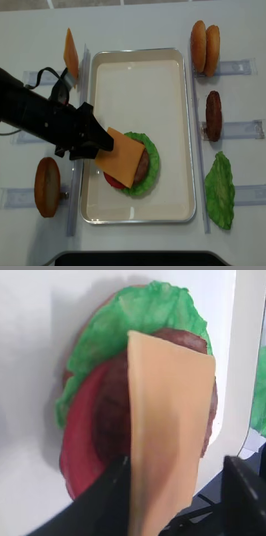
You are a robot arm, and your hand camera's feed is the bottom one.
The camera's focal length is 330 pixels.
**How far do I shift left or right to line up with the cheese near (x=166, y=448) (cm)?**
left: 0.5cm

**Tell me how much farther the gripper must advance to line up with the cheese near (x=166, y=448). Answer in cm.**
1.4cm

